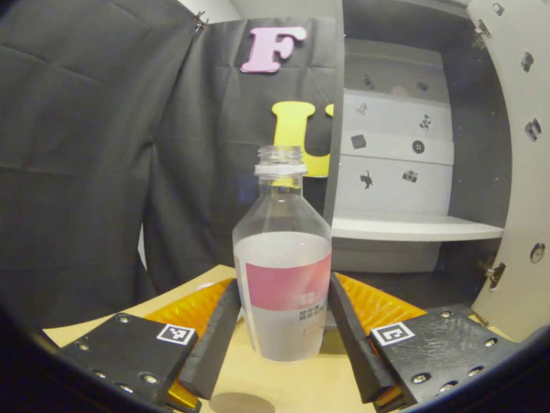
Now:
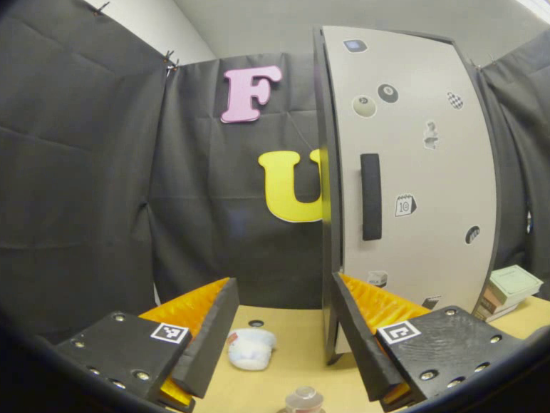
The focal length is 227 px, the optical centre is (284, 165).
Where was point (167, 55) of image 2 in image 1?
[198, 15]
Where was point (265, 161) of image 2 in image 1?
[278, 109]
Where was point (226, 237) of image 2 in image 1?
[225, 183]
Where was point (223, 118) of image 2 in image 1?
[243, 68]
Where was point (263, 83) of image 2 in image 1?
[287, 40]
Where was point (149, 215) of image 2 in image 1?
[153, 154]
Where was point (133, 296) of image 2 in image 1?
[117, 237]
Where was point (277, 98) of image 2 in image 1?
[299, 55]
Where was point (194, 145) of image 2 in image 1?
[211, 91]
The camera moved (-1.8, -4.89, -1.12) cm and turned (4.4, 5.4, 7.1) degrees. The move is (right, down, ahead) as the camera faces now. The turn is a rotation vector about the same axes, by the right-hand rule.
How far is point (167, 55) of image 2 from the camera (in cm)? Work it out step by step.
Same point in image 1: (198, 15)
Lens distortion: too large to triangulate
Estimated depth ≈ 34.8 cm
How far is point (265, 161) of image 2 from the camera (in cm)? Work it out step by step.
Same point in image 1: (278, 109)
Lens distortion: too large to triangulate
Estimated depth ≈ 29.7 cm
